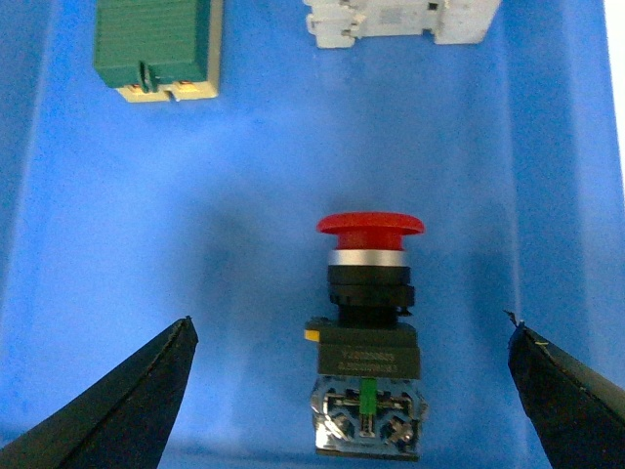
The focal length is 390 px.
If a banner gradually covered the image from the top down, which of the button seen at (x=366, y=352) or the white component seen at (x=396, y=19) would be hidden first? the white component
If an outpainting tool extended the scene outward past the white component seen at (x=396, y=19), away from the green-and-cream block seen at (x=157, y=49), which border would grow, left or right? right
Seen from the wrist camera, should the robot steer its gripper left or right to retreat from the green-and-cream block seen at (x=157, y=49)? right
